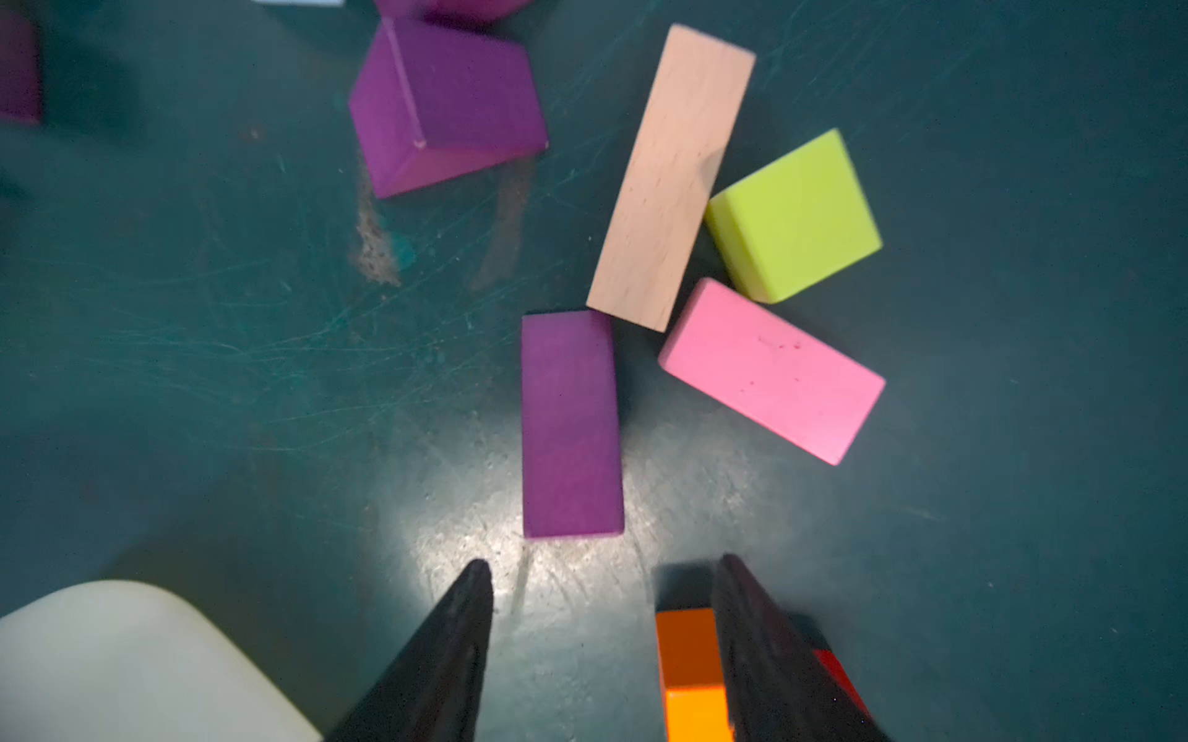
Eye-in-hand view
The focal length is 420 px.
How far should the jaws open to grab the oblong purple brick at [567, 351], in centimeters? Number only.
2.8

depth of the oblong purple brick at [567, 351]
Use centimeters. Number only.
12.4

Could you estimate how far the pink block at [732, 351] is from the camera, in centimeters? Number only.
12.1

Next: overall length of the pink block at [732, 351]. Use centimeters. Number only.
6.1

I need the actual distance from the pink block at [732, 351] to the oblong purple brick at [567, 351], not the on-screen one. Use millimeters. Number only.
48

